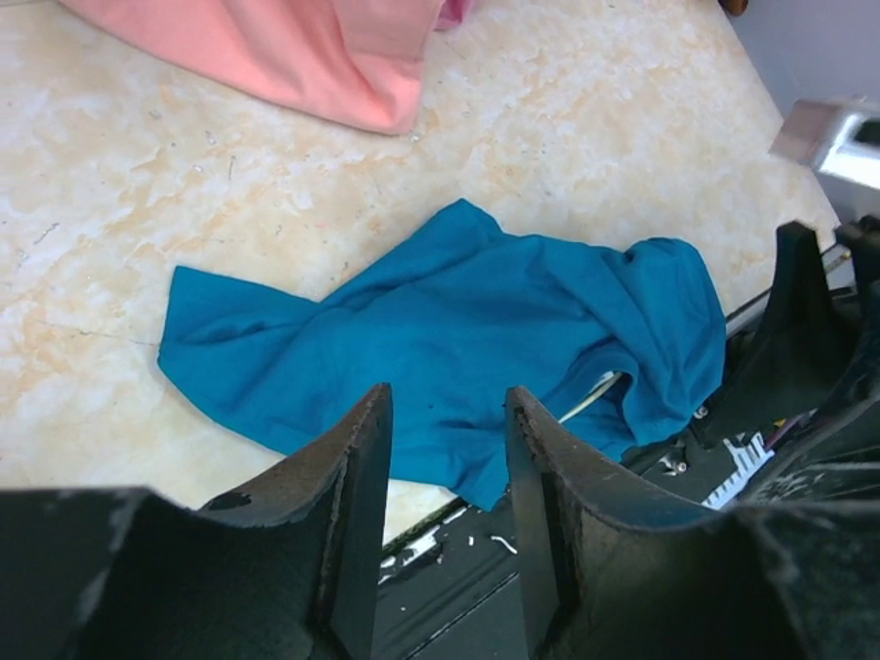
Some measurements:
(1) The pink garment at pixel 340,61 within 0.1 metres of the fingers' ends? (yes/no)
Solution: no
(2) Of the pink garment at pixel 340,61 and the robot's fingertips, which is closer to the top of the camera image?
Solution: the pink garment at pixel 340,61
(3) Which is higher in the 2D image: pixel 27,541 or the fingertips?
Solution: the fingertips
